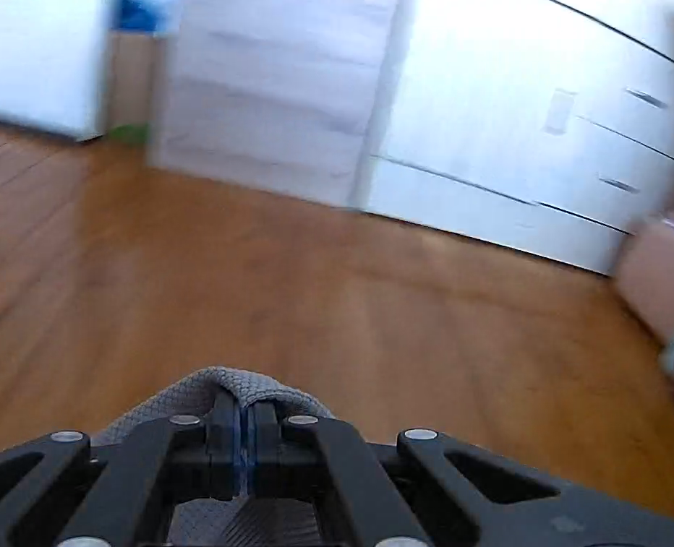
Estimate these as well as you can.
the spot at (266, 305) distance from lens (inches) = 27
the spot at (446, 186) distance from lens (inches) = 45
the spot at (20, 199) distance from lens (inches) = 30
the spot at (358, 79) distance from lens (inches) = 41
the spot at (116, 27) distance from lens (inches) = 42
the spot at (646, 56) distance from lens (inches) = 40
